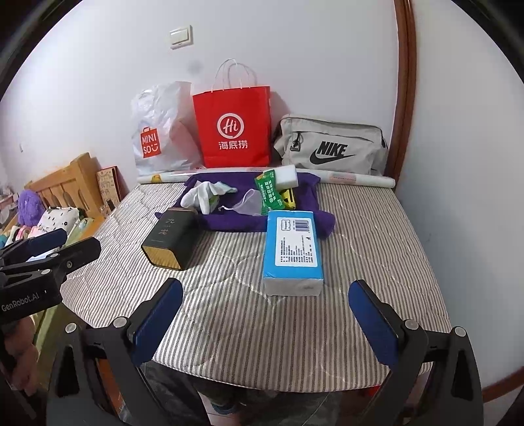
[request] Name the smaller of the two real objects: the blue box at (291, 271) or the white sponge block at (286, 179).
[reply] white sponge block
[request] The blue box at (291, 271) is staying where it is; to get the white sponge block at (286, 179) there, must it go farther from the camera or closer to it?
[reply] closer
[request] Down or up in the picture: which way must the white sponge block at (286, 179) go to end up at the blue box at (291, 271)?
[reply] down
